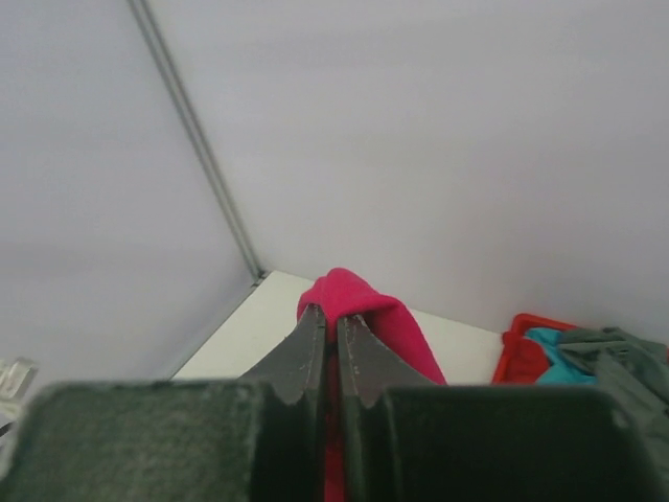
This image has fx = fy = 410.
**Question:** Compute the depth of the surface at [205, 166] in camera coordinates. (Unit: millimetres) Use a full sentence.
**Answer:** Judging by eye, the surface at [205, 166] is 930mm from the camera.

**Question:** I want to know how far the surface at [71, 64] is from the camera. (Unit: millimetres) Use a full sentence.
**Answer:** In camera coordinates, the surface at [71, 64] has a depth of 663mm.

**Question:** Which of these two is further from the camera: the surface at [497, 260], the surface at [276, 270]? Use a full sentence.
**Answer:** Checking the surface at [497, 260] against the surface at [276, 270], the farther from the camera turns out to be the surface at [276, 270].

